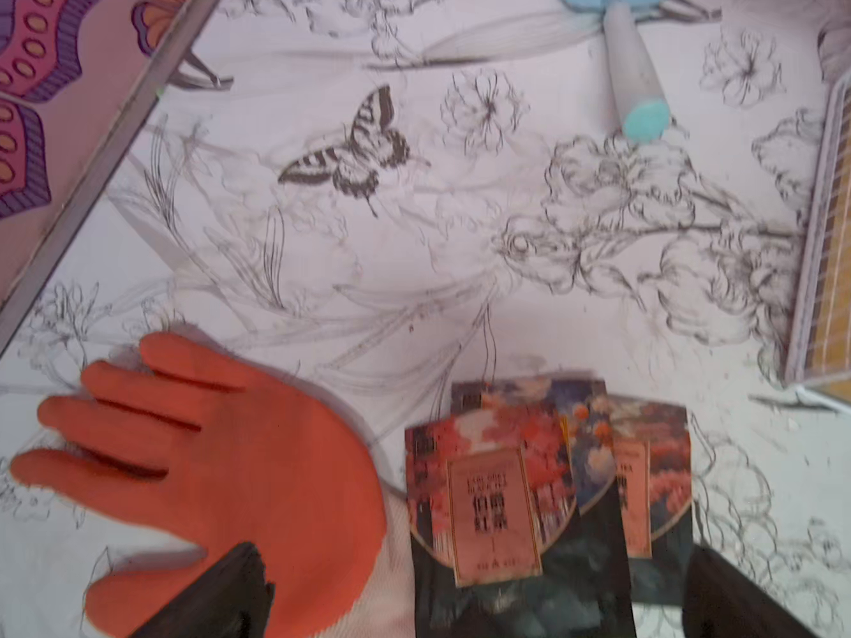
- To line the hand up with the pale blue trowel seen at (x=625, y=63), how far left or right, and how far up or down?
- 8.9 cm right and 10.3 cm up.
- If the gripper were to line up with the orange glove seen at (x=228, y=468), would it shift left or right?
- Left.
- depth from camera for the pale blue trowel seen at (x=625, y=63)
- 25.3 cm.
- Compute the distance along the gripper's forward axis from the finger tips to the orange glove seen at (x=228, y=468).
- 8.9 cm.
